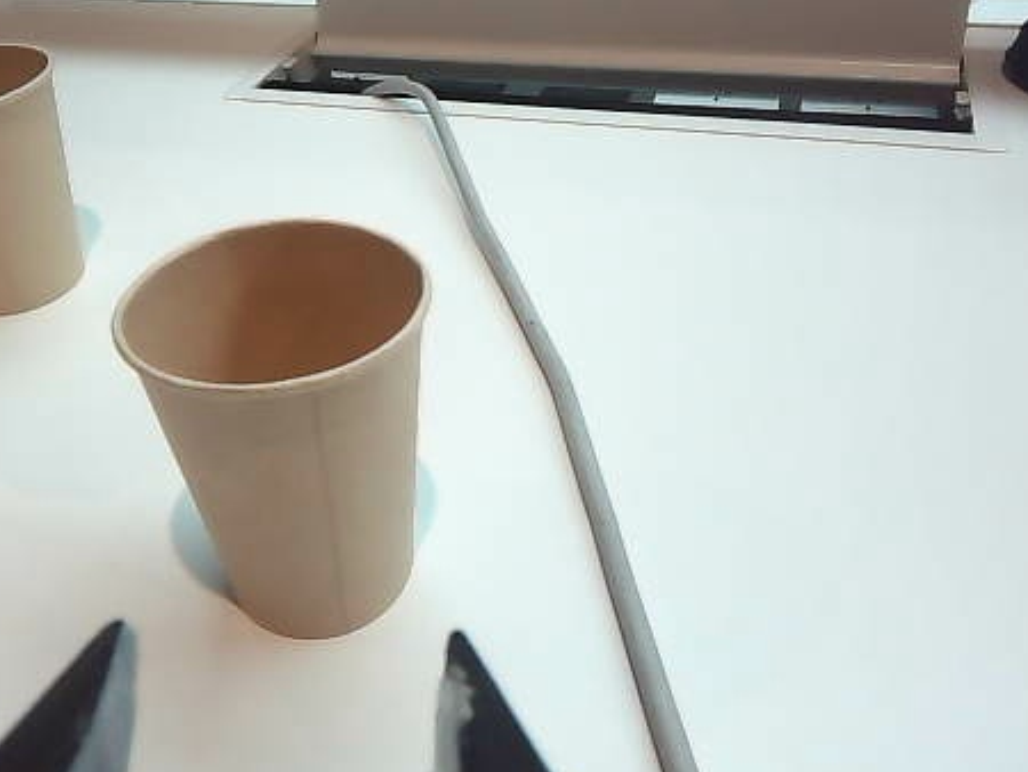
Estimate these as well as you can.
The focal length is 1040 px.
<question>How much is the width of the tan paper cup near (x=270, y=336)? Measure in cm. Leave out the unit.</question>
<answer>6.2</answer>
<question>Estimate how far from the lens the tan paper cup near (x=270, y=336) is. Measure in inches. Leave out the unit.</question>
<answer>11.5</answer>
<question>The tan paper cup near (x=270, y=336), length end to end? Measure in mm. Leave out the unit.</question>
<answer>106</answer>
